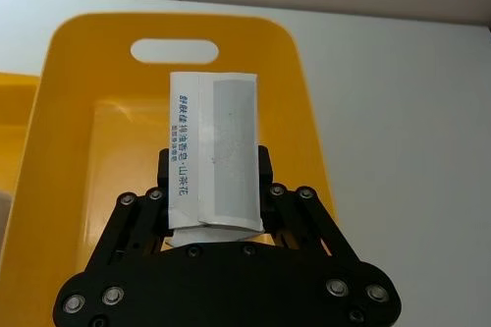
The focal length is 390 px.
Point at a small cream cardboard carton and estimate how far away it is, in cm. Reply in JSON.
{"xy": [215, 134], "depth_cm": 15.2}
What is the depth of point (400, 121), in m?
0.436
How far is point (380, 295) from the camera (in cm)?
10.8
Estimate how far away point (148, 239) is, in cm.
13.9
